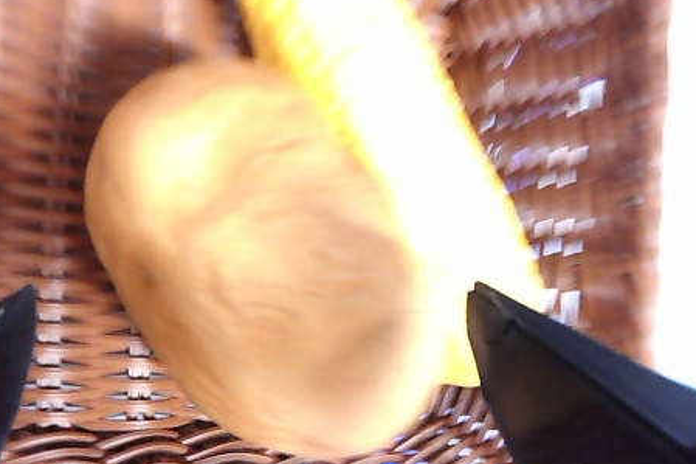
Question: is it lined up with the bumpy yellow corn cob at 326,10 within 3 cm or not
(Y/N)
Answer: N

